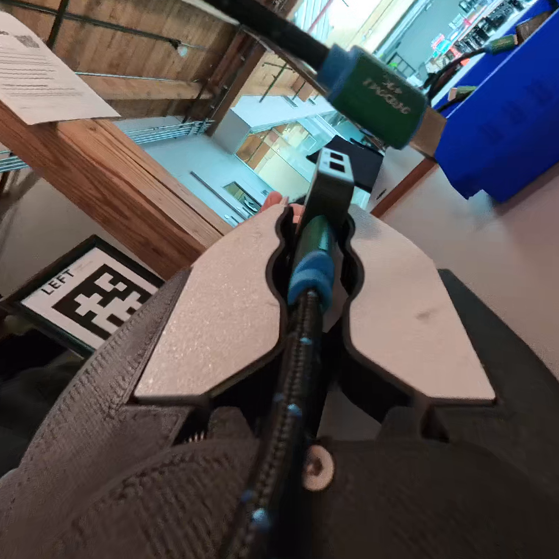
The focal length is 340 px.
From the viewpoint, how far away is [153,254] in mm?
965

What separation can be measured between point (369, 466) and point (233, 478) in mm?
20

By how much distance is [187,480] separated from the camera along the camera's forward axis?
55 millimetres

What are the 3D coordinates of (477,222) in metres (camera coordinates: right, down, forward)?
(0.209, -0.062, 0.332)

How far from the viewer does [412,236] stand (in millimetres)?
471

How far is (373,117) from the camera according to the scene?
0.090 m

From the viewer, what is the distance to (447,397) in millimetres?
64

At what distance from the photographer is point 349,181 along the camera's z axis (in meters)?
0.105

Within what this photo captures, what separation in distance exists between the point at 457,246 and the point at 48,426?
1.172 ft

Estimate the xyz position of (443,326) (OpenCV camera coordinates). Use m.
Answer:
(0.037, 0.010, 0.076)

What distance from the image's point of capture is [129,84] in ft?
12.543

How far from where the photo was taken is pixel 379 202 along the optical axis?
2.471 ft

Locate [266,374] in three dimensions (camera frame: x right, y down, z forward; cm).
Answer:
(-0.2, 1.8, 7.5)

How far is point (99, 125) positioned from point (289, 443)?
3.692 feet

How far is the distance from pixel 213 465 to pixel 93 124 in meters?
1.109

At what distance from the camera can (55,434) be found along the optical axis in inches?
2.61
